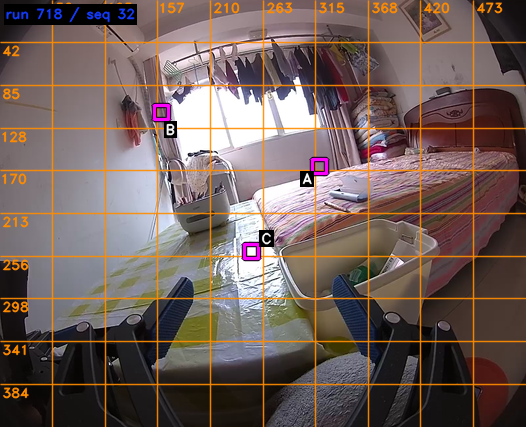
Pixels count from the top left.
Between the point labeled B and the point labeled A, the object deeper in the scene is the point labeled A.
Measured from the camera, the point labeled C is 40 cm away.
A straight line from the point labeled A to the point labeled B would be 233 cm long.
